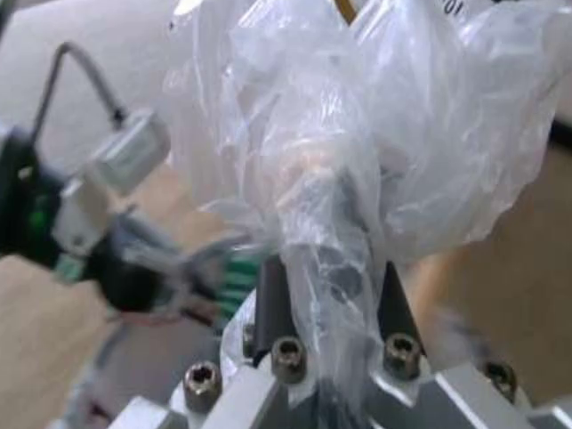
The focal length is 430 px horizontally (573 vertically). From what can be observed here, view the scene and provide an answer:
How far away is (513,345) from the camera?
63.8cm

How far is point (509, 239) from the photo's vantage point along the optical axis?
77.9 centimetres

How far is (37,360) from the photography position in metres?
0.81

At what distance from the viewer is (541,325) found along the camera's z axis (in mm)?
653

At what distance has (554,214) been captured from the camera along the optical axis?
81.2 cm

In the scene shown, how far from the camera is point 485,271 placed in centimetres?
73.8

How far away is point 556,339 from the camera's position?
63.3 centimetres

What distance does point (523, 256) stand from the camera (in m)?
0.75
